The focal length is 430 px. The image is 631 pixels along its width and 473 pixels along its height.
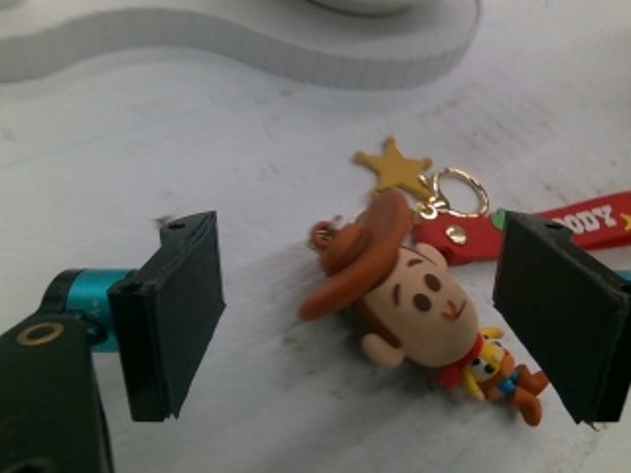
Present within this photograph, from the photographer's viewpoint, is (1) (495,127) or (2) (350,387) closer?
(2) (350,387)

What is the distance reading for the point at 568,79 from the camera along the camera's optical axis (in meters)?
0.234

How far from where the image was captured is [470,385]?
11.6 cm

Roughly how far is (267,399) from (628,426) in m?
0.109

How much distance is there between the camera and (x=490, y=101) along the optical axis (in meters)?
0.204

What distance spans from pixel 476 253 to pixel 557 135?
10.4 centimetres

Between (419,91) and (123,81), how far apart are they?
0.124 meters

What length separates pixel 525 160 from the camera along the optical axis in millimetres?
185

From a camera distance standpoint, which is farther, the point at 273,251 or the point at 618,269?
the point at 618,269

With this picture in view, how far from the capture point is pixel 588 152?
0.656ft

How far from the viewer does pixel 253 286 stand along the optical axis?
124 millimetres

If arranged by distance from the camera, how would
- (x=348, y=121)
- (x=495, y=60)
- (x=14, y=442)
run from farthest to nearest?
(x=495, y=60), (x=348, y=121), (x=14, y=442)

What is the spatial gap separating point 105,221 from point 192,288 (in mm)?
61

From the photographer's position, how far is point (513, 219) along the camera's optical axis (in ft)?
0.303

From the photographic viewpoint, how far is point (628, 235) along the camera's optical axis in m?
0.149

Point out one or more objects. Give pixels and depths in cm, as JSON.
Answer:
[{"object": "keychain", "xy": [415, 300], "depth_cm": 10.8}]

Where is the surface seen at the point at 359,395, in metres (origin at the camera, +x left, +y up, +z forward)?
(-0.012, -0.042, 0.114)

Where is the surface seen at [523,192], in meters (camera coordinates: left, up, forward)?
(-0.085, 0.018, 0.173)
